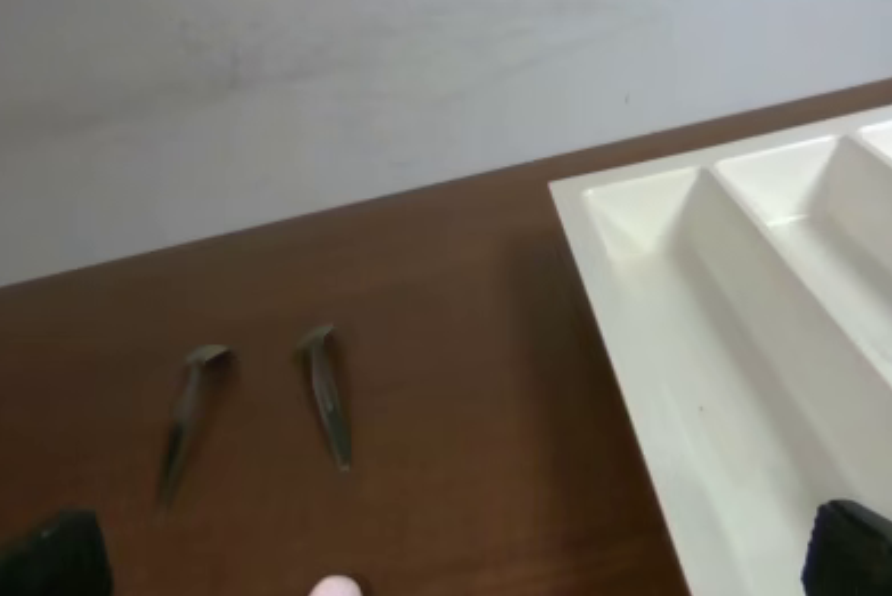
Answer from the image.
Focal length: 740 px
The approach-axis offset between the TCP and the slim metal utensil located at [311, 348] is 314 millimetres.
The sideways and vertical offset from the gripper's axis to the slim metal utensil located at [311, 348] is 92 millimetres left and 160 millimetres down.
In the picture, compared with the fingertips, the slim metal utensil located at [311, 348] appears higher.
